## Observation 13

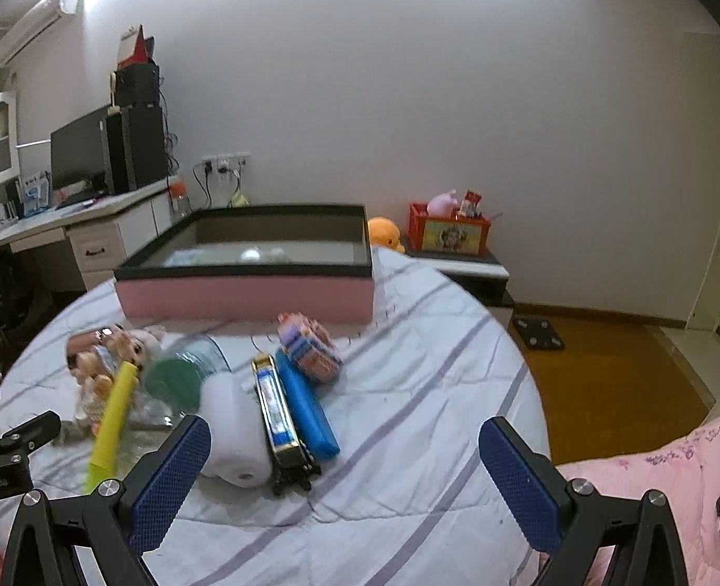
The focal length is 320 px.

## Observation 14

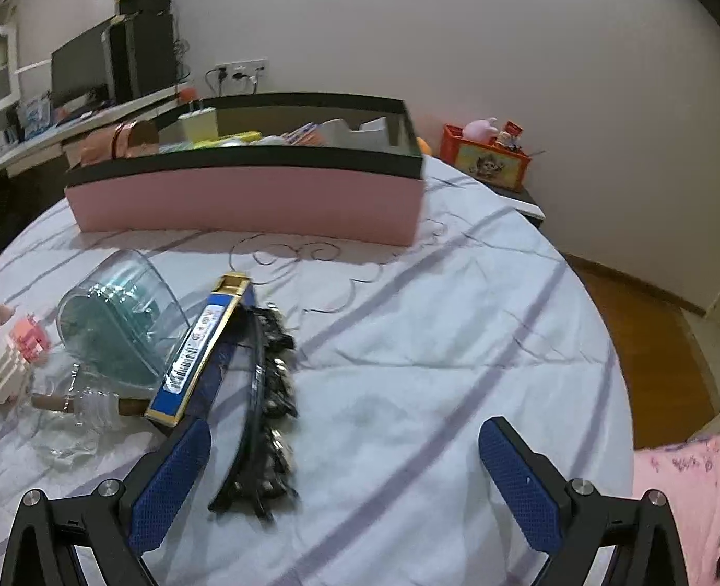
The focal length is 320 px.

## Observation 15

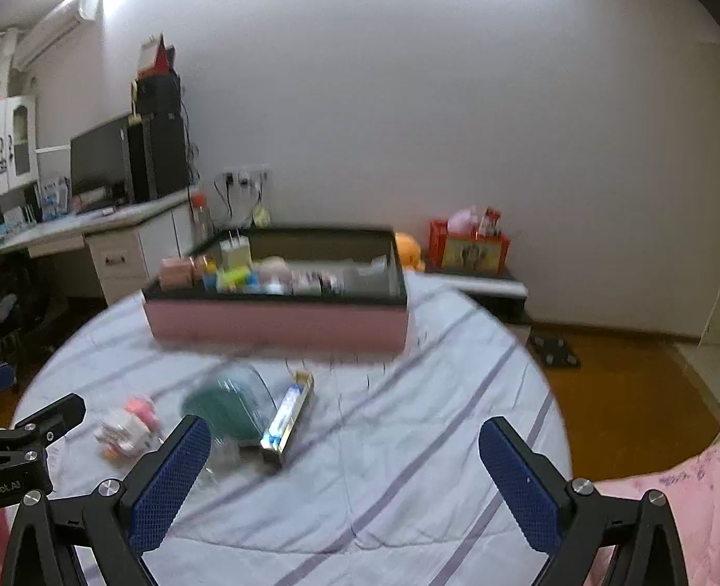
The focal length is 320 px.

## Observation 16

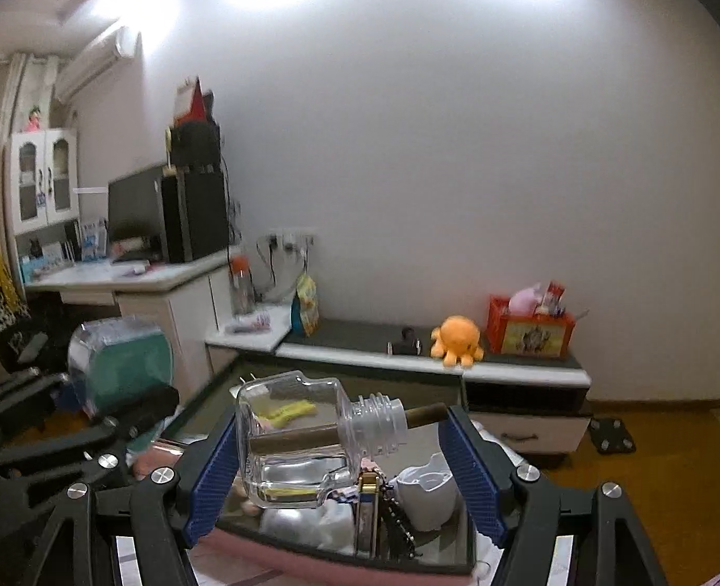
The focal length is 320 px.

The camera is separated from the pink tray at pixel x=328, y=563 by 14.6 cm.
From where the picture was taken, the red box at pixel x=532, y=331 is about 105.1 cm away.
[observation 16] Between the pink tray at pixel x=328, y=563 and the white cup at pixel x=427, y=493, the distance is 8.7 cm.
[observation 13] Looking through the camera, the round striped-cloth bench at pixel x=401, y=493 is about 15.1 cm away.
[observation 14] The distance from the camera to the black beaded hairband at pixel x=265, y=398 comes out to 10.7 cm.
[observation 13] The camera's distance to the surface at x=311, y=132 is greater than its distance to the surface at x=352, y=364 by 102.1 cm.
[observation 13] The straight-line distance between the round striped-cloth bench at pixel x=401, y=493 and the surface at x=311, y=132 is 139.9 cm.
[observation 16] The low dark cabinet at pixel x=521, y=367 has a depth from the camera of 100.7 cm.
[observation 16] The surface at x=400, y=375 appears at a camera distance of 35.4 cm.
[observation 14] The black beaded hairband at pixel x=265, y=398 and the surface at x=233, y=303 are 4.4 cm apart.
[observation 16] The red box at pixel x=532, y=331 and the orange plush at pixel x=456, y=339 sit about 31.0 cm from each other.
